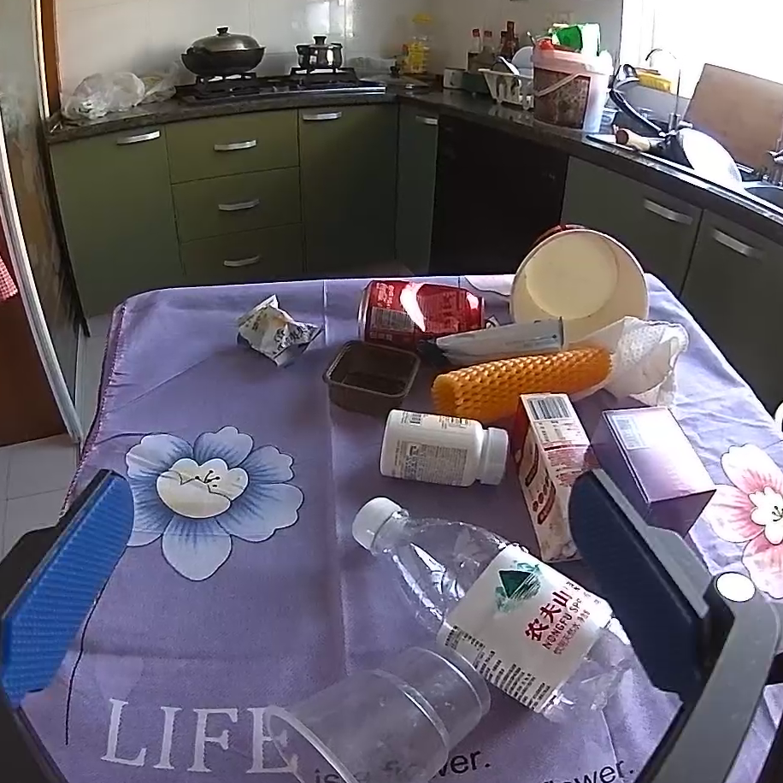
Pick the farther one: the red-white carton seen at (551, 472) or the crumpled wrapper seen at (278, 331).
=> the crumpled wrapper
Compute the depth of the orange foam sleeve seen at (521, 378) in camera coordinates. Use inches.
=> 14.5 in
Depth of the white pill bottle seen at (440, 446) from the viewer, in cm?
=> 33.3 cm
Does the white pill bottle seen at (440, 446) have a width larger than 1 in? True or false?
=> true
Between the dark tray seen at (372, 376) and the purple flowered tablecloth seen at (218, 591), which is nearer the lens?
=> the purple flowered tablecloth
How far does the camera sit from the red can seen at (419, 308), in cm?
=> 46.7 cm
